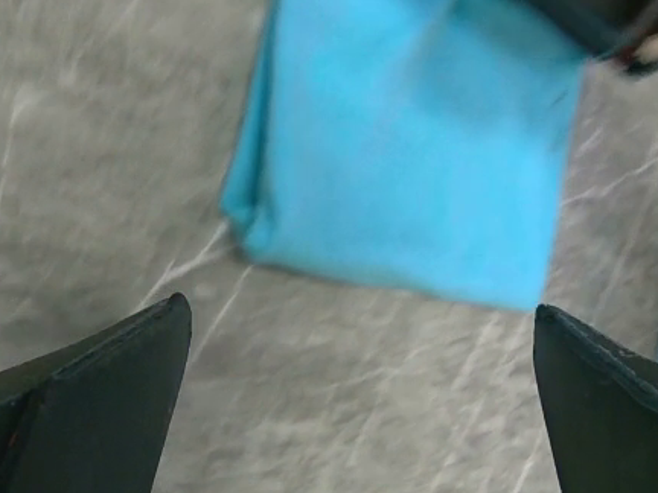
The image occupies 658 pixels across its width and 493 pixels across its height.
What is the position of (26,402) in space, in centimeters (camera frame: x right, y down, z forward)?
(-4.3, 2.2, 8.8)

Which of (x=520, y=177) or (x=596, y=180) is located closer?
(x=520, y=177)

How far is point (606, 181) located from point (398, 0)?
0.768 feet

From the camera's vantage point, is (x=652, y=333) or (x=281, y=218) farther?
(x=652, y=333)

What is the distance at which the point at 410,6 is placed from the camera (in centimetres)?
28.1

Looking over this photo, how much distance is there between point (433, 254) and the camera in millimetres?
295

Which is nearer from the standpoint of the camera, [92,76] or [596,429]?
[596,429]

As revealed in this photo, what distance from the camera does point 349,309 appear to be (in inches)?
11.23

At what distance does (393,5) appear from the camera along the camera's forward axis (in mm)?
275

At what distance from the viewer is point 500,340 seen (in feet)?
1.181

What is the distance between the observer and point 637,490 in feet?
0.275

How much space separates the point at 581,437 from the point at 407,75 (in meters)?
0.213

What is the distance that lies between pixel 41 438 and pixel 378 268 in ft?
0.646

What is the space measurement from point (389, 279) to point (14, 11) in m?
0.177

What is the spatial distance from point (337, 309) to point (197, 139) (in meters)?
0.101

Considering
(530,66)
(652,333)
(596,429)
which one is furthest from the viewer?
(652,333)

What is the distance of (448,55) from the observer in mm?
300

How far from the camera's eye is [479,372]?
350 millimetres

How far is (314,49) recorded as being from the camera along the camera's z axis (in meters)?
0.252

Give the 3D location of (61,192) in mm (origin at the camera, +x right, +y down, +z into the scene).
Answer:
(-88, -18, 205)

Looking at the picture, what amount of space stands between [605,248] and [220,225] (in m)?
0.312

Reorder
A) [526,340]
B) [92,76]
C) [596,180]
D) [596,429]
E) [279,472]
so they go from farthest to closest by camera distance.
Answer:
[596,180] → [526,340] → [279,472] → [92,76] → [596,429]

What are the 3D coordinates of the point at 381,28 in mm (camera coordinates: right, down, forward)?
(24, -101, 272)
